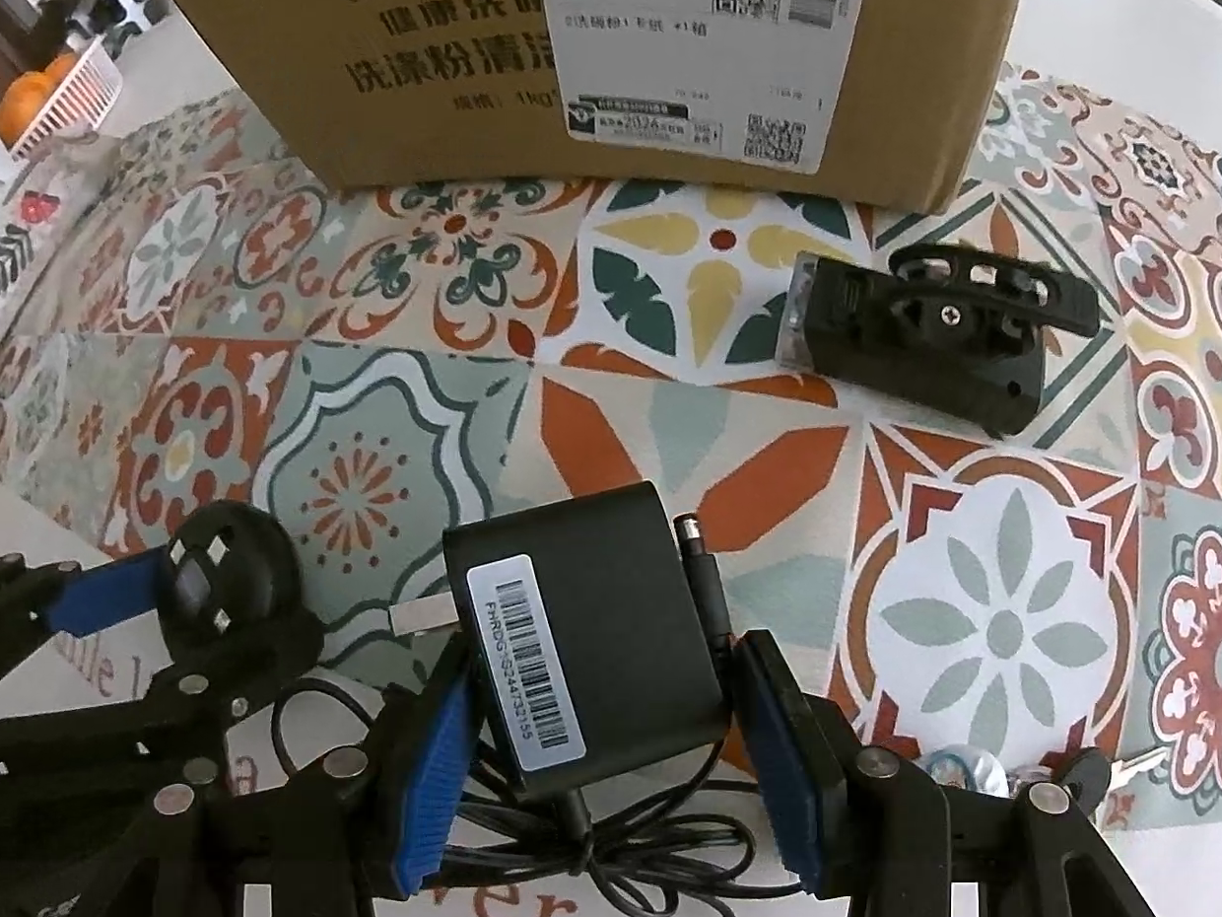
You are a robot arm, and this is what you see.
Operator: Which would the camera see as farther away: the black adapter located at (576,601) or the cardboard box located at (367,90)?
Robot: The cardboard box sits farther back.
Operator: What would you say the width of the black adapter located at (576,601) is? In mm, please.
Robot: Around 38 millimetres across.
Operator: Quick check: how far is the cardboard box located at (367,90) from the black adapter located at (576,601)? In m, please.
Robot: About 0.169 metres apart.
